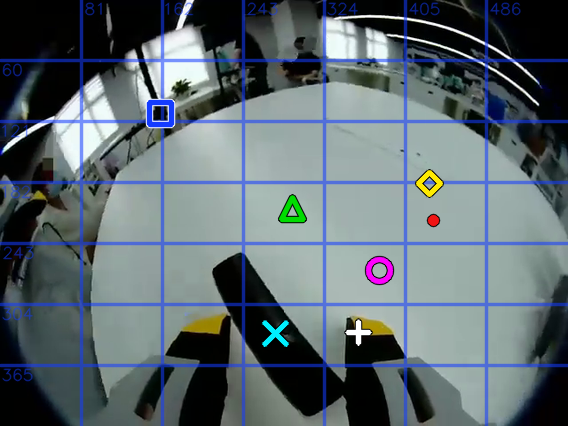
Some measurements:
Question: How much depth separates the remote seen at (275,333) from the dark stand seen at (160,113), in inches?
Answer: 18.9 inches.

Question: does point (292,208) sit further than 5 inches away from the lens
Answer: Yes.

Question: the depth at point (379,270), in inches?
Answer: 6.1 inches.

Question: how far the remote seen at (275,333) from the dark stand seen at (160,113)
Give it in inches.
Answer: 37.7 inches.

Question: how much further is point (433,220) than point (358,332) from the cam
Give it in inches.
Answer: 3.7 inches.

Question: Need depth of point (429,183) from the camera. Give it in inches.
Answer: 8.5 inches.

